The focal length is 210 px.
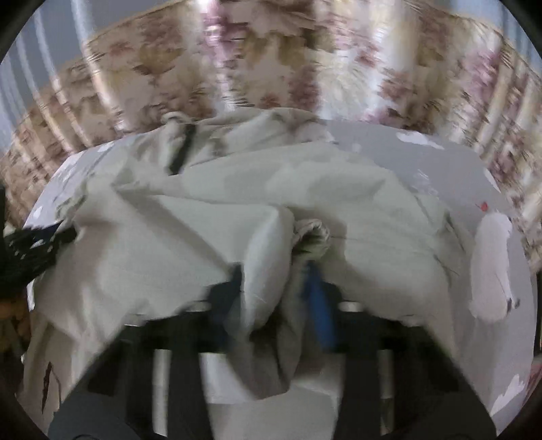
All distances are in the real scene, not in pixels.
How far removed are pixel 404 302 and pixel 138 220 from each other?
209mm

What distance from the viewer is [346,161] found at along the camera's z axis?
15.2cm

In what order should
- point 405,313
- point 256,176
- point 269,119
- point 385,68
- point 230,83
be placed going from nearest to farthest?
point 405,313, point 256,176, point 269,119, point 385,68, point 230,83

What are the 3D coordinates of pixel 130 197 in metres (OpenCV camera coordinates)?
(-0.137, -0.019, 0.169)

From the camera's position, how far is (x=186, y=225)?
151 millimetres

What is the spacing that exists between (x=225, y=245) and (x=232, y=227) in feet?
0.04

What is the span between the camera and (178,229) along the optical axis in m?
0.15

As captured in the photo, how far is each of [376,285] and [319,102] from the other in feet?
1.24

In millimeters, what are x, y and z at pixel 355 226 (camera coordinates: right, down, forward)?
(56, 7, 132)

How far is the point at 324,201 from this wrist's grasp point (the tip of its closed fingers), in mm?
61

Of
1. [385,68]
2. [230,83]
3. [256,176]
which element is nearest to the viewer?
[256,176]

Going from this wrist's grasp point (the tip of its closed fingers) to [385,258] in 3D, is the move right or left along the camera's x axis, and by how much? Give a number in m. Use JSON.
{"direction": "right", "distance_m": 0.072}

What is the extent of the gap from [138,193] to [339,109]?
36.1 cm

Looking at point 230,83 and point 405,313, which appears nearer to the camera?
point 405,313

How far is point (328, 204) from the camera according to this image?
0.468ft

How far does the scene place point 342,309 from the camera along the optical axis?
0.252 feet

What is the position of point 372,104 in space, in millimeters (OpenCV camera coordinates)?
(168, -187, 283)

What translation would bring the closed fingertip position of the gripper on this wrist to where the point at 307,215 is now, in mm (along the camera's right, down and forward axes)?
(23, -37, 12)

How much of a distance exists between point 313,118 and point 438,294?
10.35 inches

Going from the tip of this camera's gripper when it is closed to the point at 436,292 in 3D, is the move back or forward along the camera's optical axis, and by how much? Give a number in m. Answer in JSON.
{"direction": "back", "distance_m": 0.026}

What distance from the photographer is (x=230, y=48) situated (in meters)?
0.24

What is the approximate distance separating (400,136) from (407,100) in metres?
0.09

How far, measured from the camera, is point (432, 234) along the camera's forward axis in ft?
0.39

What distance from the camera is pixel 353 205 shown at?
140mm

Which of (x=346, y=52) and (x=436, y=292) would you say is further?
(x=346, y=52)

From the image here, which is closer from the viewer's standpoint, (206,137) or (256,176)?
(256,176)

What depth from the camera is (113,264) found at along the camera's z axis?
0.452ft
